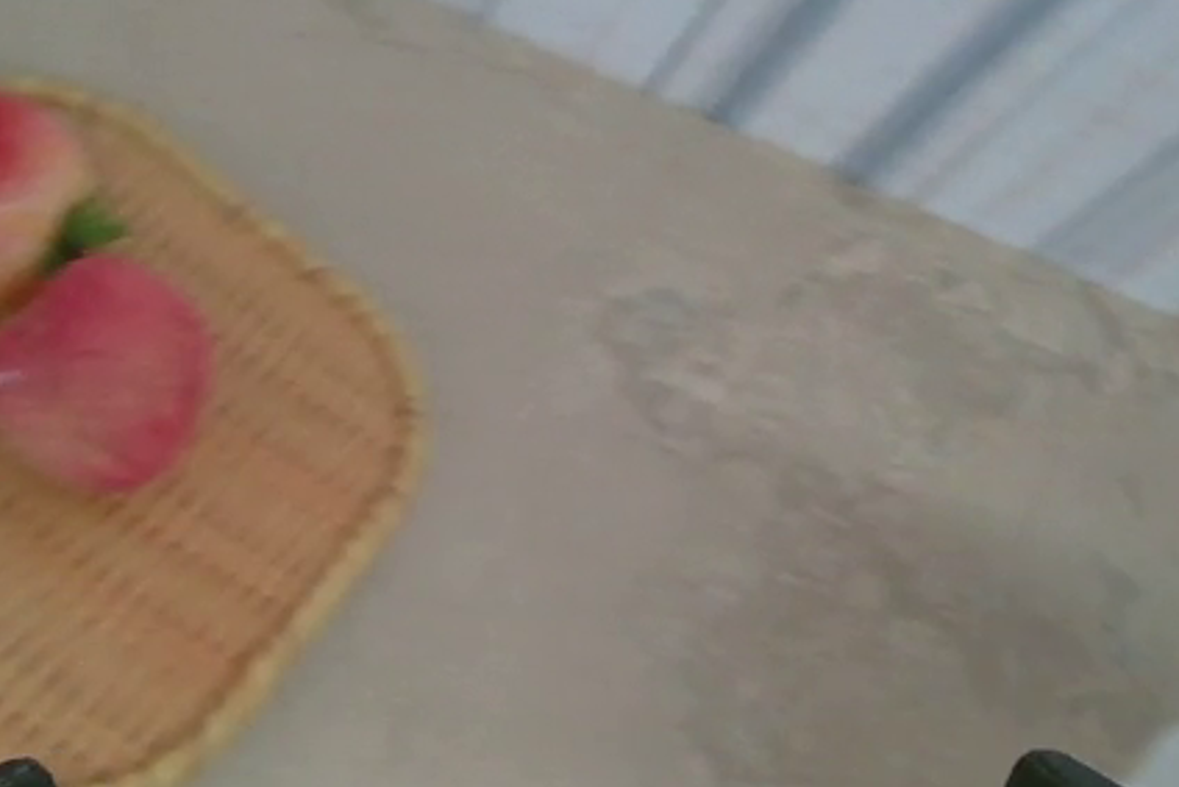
If you counted objects on each side of the photo's vertical midline, which side's count, left or right, would leave out the tray located at column 84, row 638?
right
To push the pink-red peach located at column 93, row 368 out of the shot without it ever being centred, should the camera turn right or left?
right
Before grasping, the arm should get the pink-red peach located at column 93, row 368 into the image centre. Should the camera yaw left or right?
left
